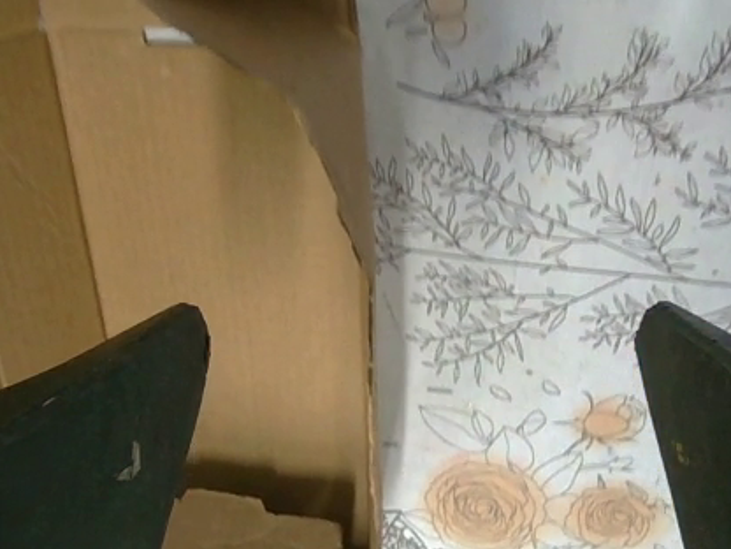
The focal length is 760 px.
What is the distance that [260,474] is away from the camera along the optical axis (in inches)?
10.50

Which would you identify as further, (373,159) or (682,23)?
(373,159)

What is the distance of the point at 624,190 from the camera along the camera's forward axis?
19.7 centimetres

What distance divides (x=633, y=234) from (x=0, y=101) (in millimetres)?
170

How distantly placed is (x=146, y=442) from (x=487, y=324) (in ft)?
0.410

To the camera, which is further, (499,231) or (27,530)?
(499,231)

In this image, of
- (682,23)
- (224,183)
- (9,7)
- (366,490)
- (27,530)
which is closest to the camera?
(27,530)

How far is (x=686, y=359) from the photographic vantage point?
0.120 meters

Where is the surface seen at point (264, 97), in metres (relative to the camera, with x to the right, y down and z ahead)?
(-0.027, -0.048, 0.208)

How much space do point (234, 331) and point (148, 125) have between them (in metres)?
0.069

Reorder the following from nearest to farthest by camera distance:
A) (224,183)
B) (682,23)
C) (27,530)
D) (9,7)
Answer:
(27,530) < (682,23) < (9,7) < (224,183)

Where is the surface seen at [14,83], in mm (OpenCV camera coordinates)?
(-91, -50, 202)

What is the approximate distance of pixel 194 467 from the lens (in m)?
0.271

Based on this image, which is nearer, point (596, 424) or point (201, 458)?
point (596, 424)

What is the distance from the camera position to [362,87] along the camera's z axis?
196 millimetres

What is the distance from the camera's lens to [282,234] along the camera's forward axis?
22.5cm

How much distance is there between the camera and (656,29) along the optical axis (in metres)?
0.177

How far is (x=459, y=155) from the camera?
0.666ft

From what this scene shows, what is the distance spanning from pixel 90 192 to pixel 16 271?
0.104 ft

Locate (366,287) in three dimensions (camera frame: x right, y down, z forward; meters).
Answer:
(0.001, 0.004, 0.225)

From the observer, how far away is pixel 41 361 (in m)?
0.231

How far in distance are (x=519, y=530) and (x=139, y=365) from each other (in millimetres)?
180

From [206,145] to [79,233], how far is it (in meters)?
0.052
